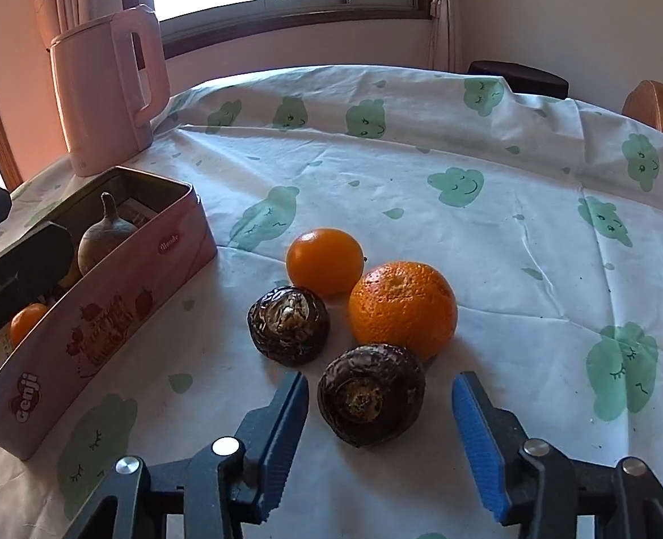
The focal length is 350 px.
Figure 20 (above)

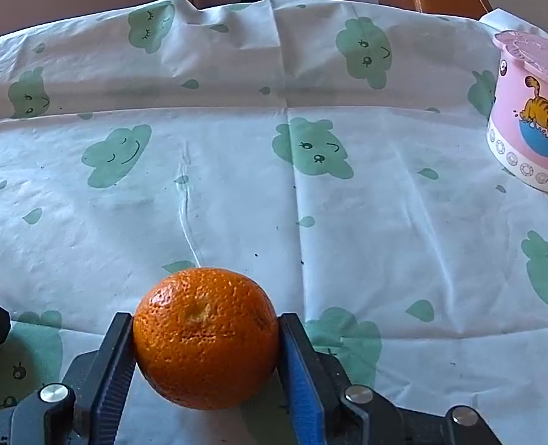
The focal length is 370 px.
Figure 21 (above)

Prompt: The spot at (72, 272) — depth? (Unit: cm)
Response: about 15.2 centimeters

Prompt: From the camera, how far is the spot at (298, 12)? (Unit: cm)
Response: about 26.9 centimeters

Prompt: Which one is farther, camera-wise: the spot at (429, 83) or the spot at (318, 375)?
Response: the spot at (429, 83)

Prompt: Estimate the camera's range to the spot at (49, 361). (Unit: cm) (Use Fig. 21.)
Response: about 12.1 centimeters

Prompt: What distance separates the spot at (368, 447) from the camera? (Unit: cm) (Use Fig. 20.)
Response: about 12.0 centimeters

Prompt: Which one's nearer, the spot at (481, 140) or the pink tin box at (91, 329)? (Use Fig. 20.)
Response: the pink tin box at (91, 329)

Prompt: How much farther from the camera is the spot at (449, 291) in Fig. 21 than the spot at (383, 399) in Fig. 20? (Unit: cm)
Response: 4.2 centimeters

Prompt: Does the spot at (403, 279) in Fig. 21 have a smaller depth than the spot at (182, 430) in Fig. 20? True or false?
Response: false

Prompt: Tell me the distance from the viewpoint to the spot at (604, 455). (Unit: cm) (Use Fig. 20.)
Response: about 9.3 centimeters

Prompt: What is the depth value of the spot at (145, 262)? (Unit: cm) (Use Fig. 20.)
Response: about 17.5 centimeters

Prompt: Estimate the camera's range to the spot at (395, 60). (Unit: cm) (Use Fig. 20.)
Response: about 172.9 centimeters

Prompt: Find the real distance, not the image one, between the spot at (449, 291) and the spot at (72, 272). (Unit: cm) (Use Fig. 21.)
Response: about 17.3 centimeters

